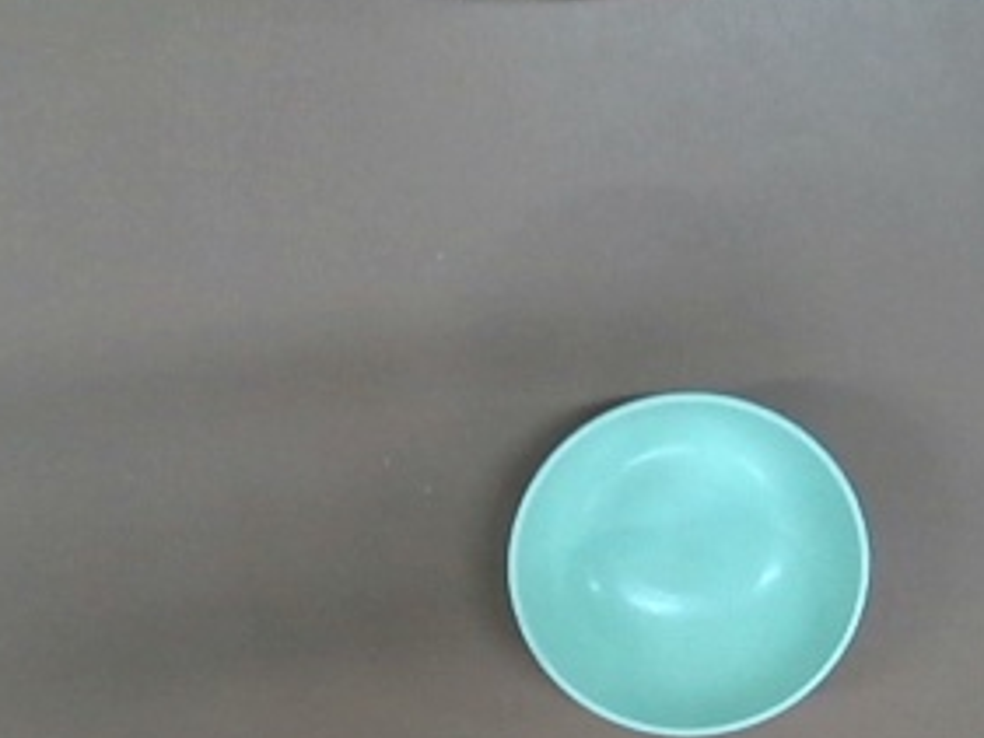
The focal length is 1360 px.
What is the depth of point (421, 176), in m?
0.525
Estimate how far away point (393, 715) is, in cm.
58.2
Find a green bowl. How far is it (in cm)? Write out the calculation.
Location: (691, 540)
Edges: (509, 564), (866, 564)
Size in the image = 866 - 509 = 357 px
True size ≈ 13.6 cm
Distance from the camera = focal length · true size / size in the image = 1360 · 13.6 / 357 = 51.8 cm
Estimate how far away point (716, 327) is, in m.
0.536
